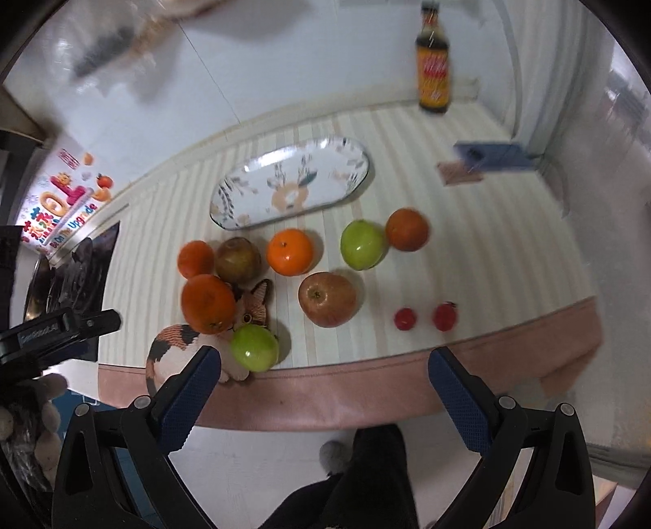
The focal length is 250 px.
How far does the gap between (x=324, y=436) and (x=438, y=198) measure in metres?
0.99

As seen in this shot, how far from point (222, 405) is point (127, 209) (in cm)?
61.9

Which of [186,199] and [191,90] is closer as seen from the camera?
[191,90]

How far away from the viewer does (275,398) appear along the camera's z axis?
27.6 centimetres

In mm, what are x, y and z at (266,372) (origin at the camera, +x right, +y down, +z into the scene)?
(-72, 119, 291)

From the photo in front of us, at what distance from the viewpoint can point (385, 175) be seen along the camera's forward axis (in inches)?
14.12

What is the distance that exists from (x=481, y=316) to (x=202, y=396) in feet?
0.95

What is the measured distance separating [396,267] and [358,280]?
0.168ft

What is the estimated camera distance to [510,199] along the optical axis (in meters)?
0.29

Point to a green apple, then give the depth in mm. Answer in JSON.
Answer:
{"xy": [361, 245], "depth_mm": 275}

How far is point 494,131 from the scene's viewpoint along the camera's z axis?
348mm

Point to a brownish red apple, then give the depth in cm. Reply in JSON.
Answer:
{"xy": [239, 261], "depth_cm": 30.5}

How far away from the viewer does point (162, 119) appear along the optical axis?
14.74 inches

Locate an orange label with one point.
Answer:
[431,68]

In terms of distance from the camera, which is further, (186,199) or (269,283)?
(186,199)

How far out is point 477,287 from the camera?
266 mm

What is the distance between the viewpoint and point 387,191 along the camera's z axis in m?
0.34

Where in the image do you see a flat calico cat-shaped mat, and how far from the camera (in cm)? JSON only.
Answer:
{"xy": [175, 349], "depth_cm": 33.5}

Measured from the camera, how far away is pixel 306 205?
1.180 ft

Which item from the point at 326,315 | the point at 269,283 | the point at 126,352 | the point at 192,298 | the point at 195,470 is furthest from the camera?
the point at 195,470

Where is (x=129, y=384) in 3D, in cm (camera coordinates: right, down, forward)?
(-36.7, 20.3, 33.4)
